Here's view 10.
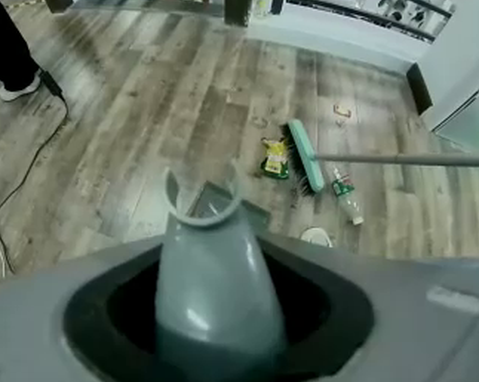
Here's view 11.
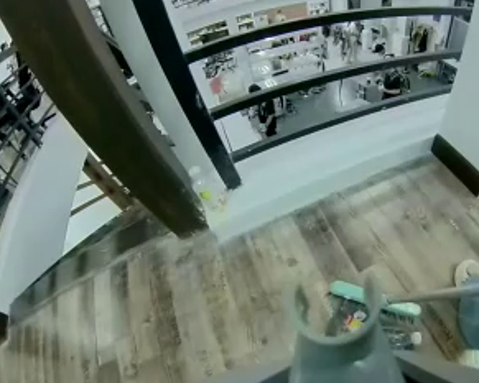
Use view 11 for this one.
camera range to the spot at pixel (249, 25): 589.6 cm
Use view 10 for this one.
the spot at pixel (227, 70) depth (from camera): 93.2 cm
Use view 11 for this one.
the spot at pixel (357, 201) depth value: 84.2 cm
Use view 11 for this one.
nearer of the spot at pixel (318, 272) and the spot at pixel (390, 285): the spot at pixel (390, 285)
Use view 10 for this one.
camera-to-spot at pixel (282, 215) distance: 78.4 cm
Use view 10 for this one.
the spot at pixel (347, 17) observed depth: 102.4 cm
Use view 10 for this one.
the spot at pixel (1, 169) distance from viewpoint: 68.2 cm
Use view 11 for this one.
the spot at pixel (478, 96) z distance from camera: 55.4 cm
